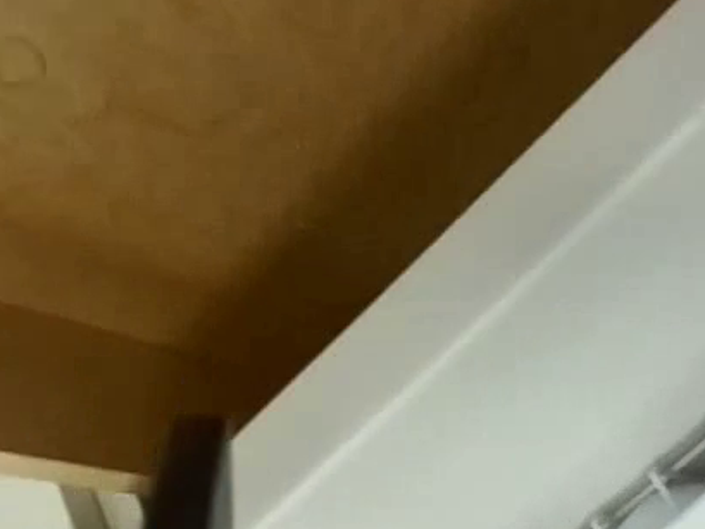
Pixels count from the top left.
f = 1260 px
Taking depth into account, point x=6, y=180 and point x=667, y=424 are 286 millimeters apart.
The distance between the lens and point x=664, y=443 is 544 millimeters.
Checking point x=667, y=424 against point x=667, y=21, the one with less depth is point x=667, y=21.
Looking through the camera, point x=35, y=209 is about 459 millimeters away.
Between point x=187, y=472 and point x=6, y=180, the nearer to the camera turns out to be point x=187, y=472.
